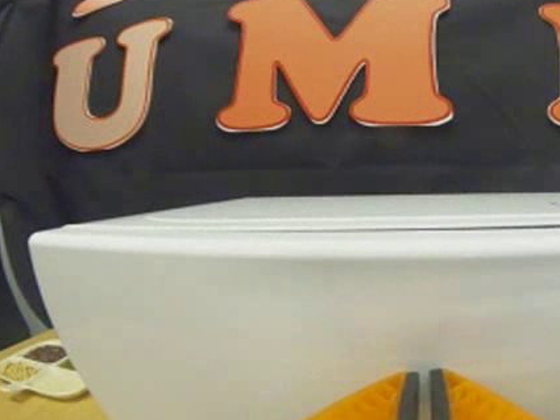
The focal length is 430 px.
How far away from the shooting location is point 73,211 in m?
0.833

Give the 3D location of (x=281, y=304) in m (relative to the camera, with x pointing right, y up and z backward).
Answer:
(-0.001, -0.038, -0.149)

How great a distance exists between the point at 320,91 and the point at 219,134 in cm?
18.8

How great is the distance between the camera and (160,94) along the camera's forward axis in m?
0.726

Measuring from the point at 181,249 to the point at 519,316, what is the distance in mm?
126

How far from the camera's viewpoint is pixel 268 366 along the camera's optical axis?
161 millimetres

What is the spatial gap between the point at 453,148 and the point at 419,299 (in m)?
0.535

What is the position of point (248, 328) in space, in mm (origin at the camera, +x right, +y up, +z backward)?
(-14, -51, -158)

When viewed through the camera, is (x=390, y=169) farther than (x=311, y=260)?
Yes

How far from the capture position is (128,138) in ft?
2.484

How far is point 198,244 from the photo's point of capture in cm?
15.7

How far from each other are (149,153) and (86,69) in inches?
11.01

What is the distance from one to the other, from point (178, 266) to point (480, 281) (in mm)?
110

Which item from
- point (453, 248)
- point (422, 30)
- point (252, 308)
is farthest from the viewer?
point (422, 30)

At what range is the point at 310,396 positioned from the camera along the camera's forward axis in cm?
16.1

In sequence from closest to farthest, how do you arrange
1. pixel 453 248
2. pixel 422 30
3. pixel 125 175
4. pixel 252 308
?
pixel 453 248 < pixel 252 308 < pixel 422 30 < pixel 125 175

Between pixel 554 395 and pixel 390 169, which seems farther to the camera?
pixel 390 169

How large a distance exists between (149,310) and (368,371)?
0.311ft

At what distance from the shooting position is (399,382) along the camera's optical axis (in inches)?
5.26

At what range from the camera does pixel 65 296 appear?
19.3cm

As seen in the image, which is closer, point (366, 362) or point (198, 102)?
point (366, 362)

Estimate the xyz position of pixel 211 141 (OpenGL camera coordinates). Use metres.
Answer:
(-0.121, 0.129, -0.707)

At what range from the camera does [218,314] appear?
16.0 centimetres
